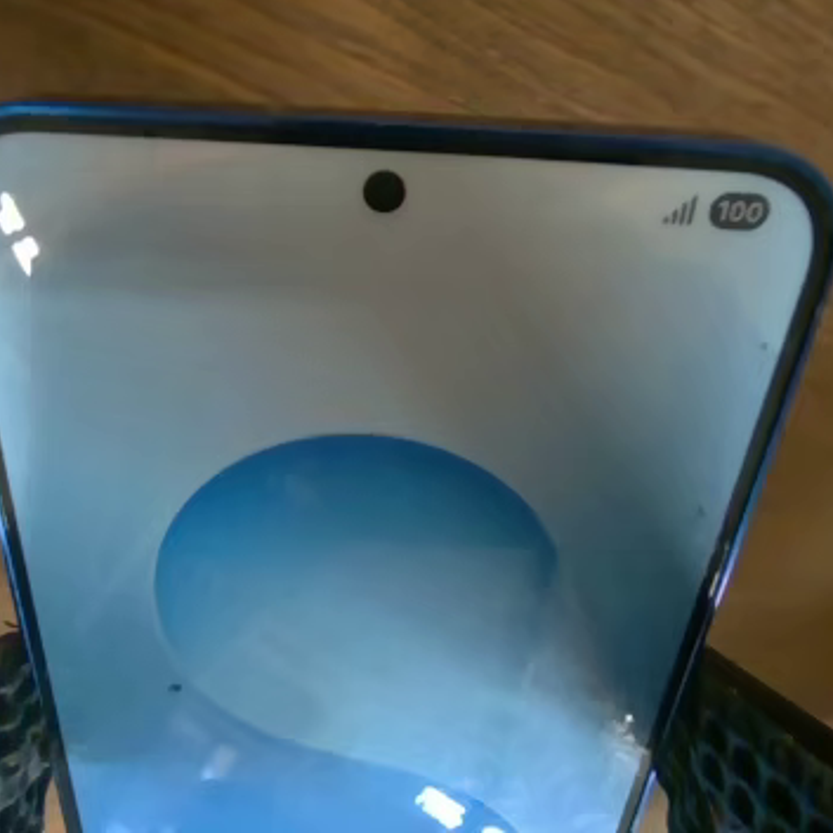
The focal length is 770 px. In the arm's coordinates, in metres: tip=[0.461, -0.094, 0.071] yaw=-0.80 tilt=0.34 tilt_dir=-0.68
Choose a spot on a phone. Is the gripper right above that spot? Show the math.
Phone: at (383, 357)
Spot straight below the gripper: (365, 681)
Gap right in the picture ≈ 0.000 m
Gap up in the picture ≈ 0.045 m
Picture right, in the arm's axes = (cos(yaw), sin(yaw)) = (cos(-0.80), sin(-0.80)) = (0.697, -0.717)
Picture up, in the arm's axes = (-sin(yaw), cos(yaw)) = (0.717, 0.697)
Move = gap right * picture right + gap up * picture up = 0.000 * (0.697, -0.717) + 0.045 * (0.717, 0.697) = (0.032, 0.031) m
Goal = tip + move = (0.461, -0.094) + (0.032, 0.031) = (0.493, -0.063) m
Length of the move = sqrt(0.032^2 + 0.031^2) = 0.045 m
Lined up (within 0.02 m)? 0.045 >= 0.02, so no
